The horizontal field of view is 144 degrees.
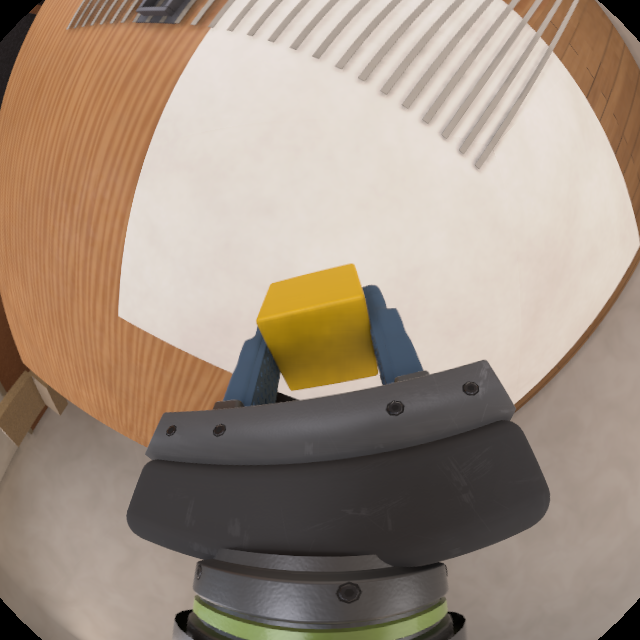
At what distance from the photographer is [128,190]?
0.344m

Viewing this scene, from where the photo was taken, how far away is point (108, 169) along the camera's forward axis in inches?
12.32

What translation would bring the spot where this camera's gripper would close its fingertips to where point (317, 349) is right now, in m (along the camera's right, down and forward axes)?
(-0.003, 0.020, -0.034)

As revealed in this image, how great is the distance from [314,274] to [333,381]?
0.191 feet

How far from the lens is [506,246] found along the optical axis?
1.308 feet

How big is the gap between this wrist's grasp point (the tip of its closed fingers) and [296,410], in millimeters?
93

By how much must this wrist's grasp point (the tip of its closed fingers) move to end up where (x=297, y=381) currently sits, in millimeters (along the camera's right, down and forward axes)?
(-13, 39, -21)

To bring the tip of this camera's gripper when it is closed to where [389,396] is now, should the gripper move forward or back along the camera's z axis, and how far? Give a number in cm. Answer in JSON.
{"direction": "back", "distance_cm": 9.1}

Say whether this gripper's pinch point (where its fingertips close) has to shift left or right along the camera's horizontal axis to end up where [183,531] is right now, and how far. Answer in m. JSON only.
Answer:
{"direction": "left", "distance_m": 0.034}

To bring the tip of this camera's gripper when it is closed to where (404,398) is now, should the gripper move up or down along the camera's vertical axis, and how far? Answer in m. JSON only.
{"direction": "down", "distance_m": 0.026}

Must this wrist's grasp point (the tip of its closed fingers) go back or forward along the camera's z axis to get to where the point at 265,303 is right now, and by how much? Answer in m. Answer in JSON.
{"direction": "back", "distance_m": 0.031}

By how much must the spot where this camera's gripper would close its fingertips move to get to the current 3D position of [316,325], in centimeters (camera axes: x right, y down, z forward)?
(-0.3, 0.8, -4.1)

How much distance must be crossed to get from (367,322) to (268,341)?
47 millimetres

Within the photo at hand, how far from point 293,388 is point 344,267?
0.071m

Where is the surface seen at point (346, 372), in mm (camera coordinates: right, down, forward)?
(14, 27, 129)

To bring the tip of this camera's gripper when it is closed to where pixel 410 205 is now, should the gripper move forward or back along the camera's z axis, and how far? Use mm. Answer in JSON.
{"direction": "forward", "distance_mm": 218}

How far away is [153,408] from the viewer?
0.707 metres

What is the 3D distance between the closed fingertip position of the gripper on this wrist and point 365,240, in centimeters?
29.4

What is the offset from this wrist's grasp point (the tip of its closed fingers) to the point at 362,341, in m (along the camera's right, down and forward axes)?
(0.018, 0.016, -0.037)

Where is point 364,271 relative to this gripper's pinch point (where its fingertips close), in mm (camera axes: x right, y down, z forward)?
(77, -80, 286)
